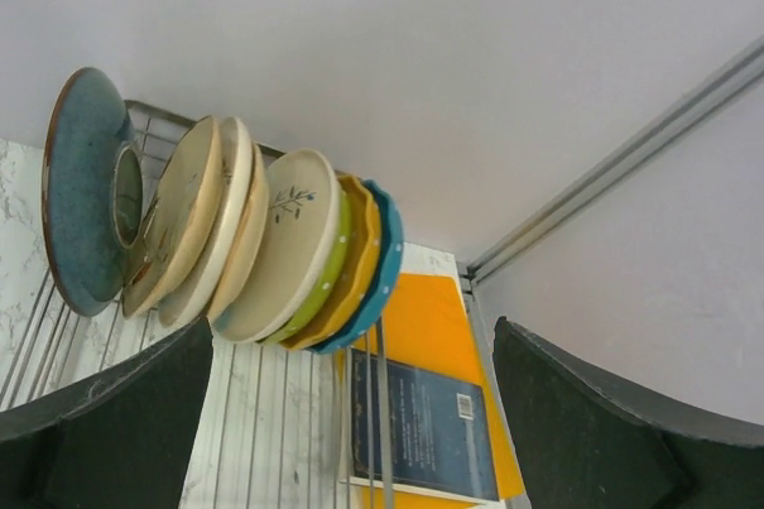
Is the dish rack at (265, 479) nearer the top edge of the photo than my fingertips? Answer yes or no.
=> No.
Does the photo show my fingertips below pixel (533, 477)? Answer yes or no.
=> No.
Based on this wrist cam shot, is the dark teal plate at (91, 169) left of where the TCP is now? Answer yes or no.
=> Yes.
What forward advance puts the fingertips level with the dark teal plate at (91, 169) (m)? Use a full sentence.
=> In the gripper's forward direction, the gap from the tips to the dark teal plate at (91, 169) measures 0.212 m.
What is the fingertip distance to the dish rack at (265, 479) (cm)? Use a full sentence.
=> Distance from the claw tips to the dish rack at (265, 479) is estimated at 40.5 cm.
